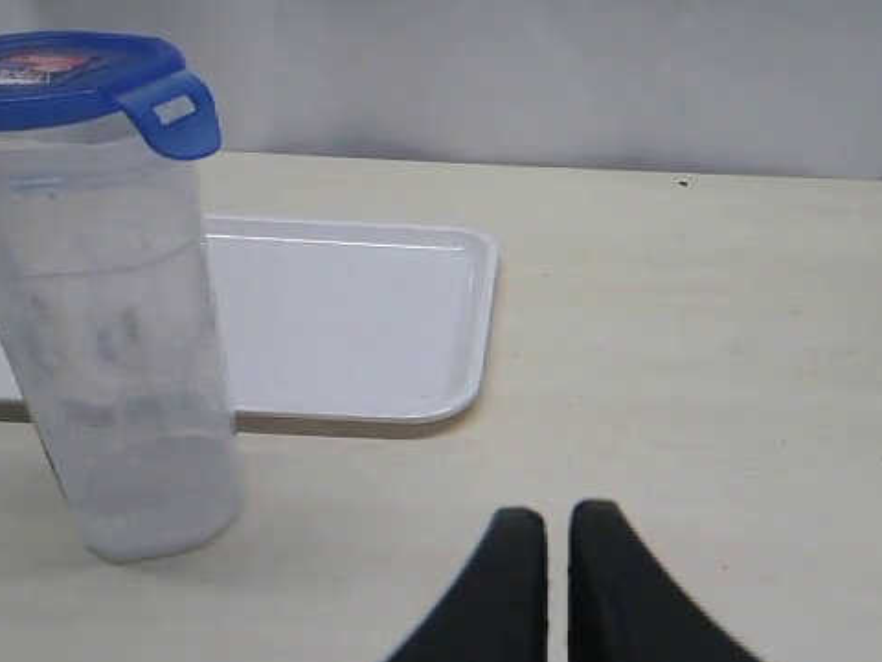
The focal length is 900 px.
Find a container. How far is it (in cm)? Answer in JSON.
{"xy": [111, 341], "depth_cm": 30.6}
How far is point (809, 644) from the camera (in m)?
0.35
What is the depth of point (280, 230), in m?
0.60
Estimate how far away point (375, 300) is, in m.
0.54
